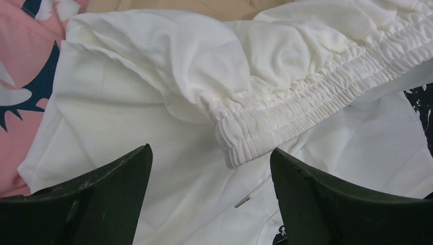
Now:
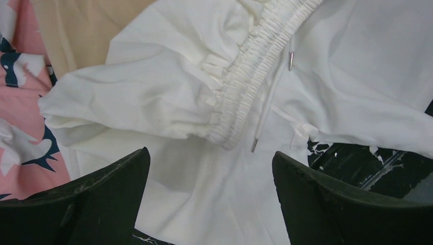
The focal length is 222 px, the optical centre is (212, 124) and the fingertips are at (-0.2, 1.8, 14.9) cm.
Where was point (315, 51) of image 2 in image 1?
[331, 148]
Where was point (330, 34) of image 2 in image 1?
[346, 140]
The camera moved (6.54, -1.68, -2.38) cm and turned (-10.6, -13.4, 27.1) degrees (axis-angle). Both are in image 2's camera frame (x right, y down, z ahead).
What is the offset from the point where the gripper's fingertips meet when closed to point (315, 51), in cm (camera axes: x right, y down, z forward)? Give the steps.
Match in image 1: (331, 148)
Lens distortion: small
With the camera's turn undone = (331, 148) rotated by (10.6, 13.4, -27.1) degrees = (398, 26)
Disparity in x = 398 - 315 = 83 px
Pixels from centre = 398 - 212 = 186 px
Depth = (focal length · move right - pixels from centre · move ahead) / disparity = (222 · 6.54 - 186 · (-2.38)) / 83 = (1451.88 - (-442.68)) / 83 = 1894.56 / 83 = 22.8 cm
Right of the camera ≈ 10.7 cm
Down from the camera ≈ -7.6 cm
Offset = (right, down, depth) - fingertips = (10.7, -7.6, 22.8) - (-0.2, 1.8, 14.9) = (10.9, -9.4, 7.9) cm
If I closed now, would that point be between the fingertips? no
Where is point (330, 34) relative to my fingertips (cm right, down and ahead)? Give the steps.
Match in image 1: (346, 140)
Lens distortion: small
With the camera's turn undone = (346, 140) rotated by (10.6, 13.4, -27.1) degrees = (414, 7)
Disparity in x = 414 - 330 = 84 px
Pixels from centre = 414 - 212 = 202 px
Depth = (focal length · move right - pixels from centre · move ahead) / disparity = (222 · 6.54 - 202 · (-2.38)) / 84 = (1451.88 - (-480.76)) / 84 = 1932.64 / 84 = 23.0 cm
Right of the camera ≈ 12.4 cm
Down from the camera ≈ -9.5 cm
Offset = (right, down, depth) - fingertips = (12.4, -9.5, 23.0) - (-0.2, 1.8, 14.9) = (12.6, -11.3, 8.1) cm
If I closed now, would that point be between the fingertips? no
